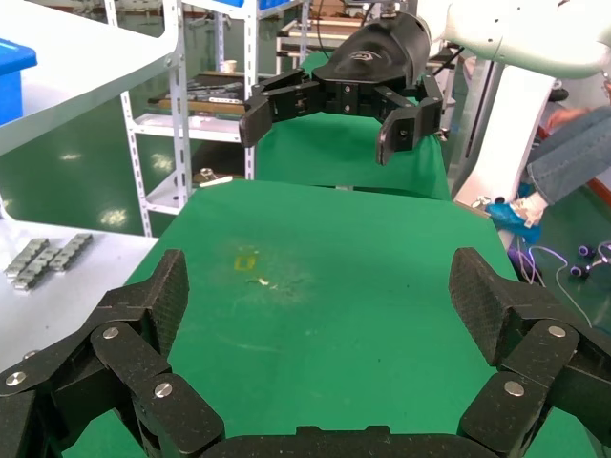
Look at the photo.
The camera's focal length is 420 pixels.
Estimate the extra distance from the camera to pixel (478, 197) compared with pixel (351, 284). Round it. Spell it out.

One hundred forty-two centimetres

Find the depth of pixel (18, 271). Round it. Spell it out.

Seventy-five centimetres

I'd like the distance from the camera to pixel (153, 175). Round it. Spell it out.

Two hundred fifty centimetres

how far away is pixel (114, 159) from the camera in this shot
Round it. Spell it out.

Two hundred seventy-two centimetres

